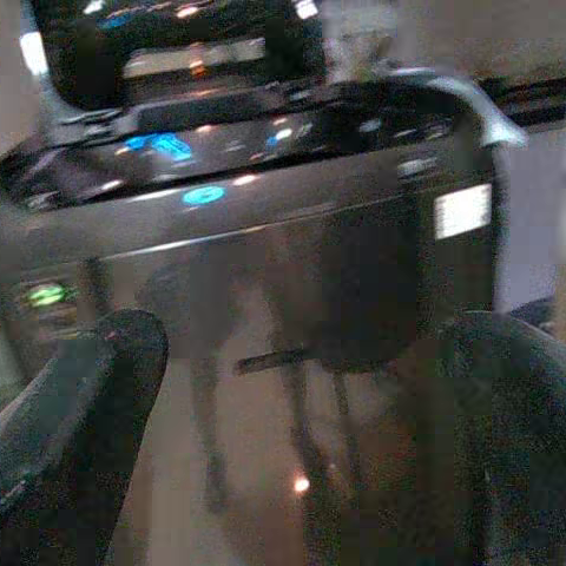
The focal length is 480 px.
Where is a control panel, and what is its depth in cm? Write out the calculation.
Position in the image: (51, 300)
Edge pixels: (9, 328), (96, 308)
Apparent size = √((96 − 9)² + (328 − 308)²) = 89 px
True size ≈ 8.9 cm
Distance from the camera = focal length × true size / apparent size = 480 × 8.9 / 89 = 48.0 cm
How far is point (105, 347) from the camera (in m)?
0.077
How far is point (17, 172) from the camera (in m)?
0.471
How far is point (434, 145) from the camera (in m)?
0.524
